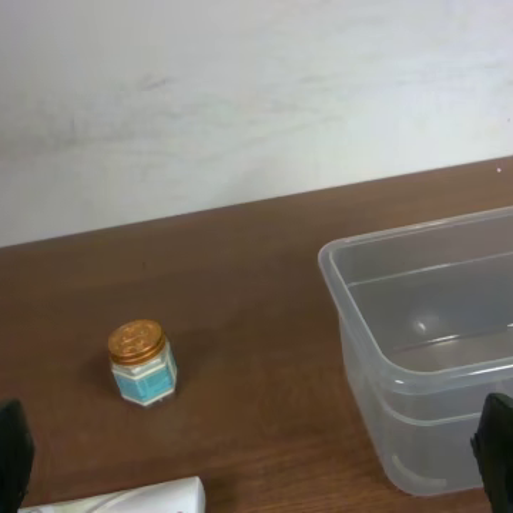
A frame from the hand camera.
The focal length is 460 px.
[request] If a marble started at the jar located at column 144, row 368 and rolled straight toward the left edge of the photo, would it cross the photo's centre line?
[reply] no
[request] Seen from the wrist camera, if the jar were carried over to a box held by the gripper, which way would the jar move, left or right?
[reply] right
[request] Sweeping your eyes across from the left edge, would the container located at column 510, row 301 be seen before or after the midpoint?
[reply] after
